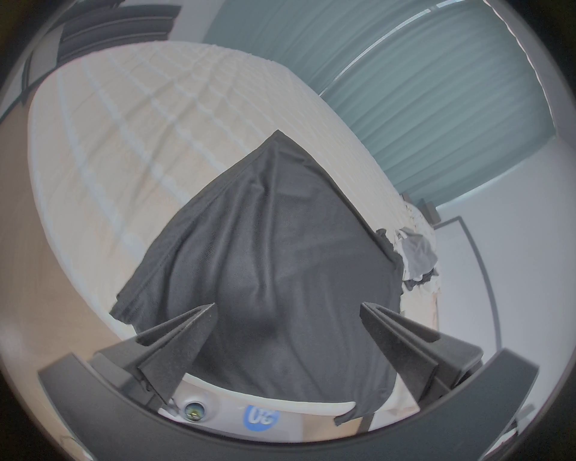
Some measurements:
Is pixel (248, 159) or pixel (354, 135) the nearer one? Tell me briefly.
That would be pixel (248, 159).
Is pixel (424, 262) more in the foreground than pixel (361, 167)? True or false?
True.
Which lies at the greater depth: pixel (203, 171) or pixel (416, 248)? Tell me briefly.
The more distant is pixel (416, 248).
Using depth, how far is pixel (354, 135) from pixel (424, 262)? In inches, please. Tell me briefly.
I'd say 39.6in.
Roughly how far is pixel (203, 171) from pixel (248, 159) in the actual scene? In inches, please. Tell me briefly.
Close to 3.2in.
